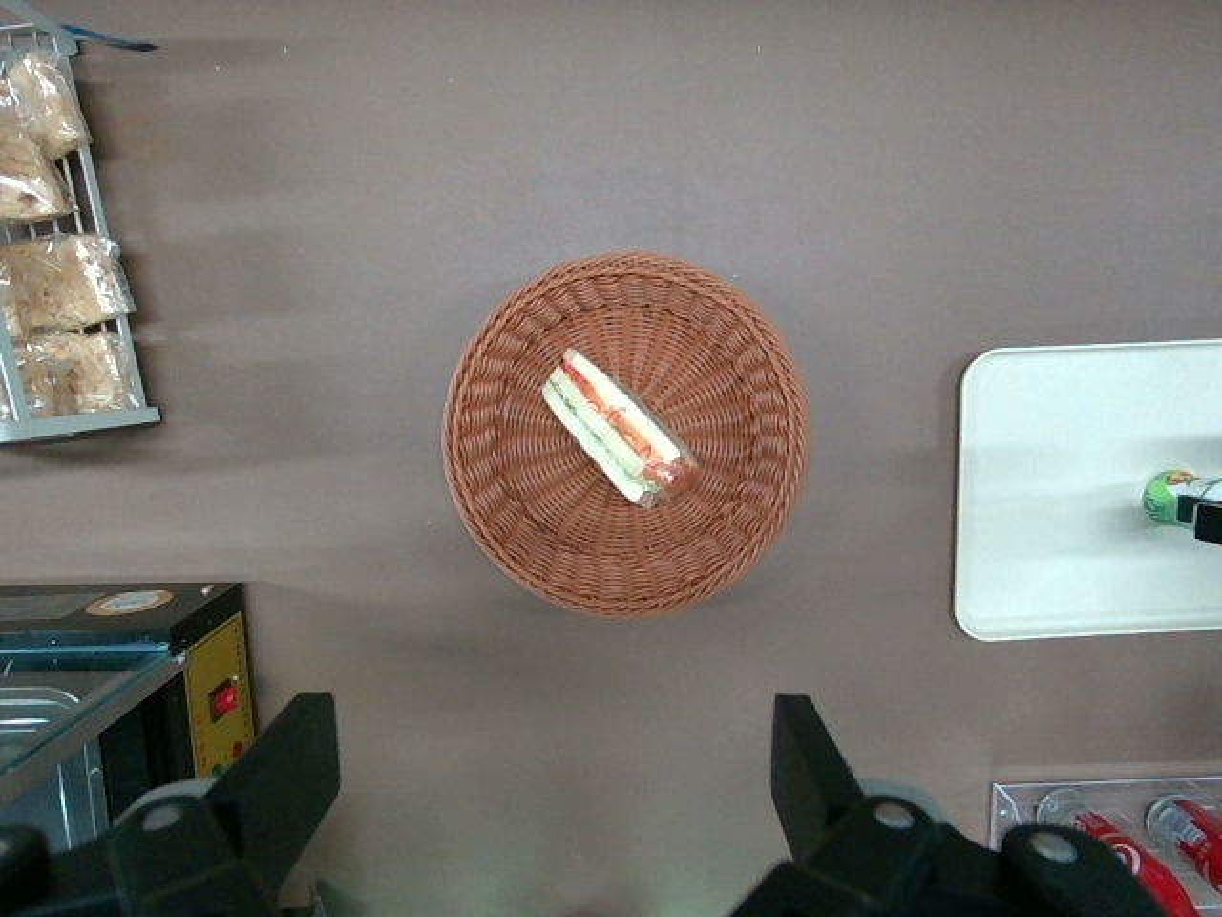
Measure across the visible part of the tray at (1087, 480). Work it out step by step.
Physical size: about 25.4 cm
Edge pixels: (1087, 346), (1087, 635)
Size in pixels = 635 - 346 = 289 px
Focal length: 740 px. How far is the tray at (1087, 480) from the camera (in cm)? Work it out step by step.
Distance = focal length * physical size / size in pixels = 740 * 25.4 / 289 = 65.0 cm
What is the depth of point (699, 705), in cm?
66.1
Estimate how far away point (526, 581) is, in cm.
57.8
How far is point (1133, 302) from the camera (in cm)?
61.1
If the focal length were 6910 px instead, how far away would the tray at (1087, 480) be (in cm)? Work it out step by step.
Distance = focal length * physical size / size in pixels = 6910 * 25.4 / 289 = 607.3 cm
